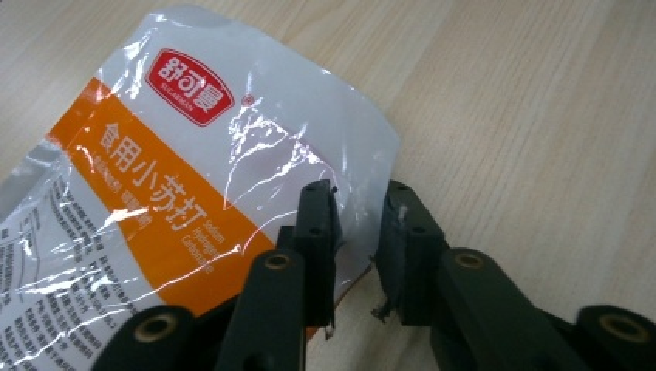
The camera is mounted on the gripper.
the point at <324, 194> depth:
9.4 centimetres
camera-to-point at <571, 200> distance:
10.4 centimetres
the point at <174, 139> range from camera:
14.4 centimetres
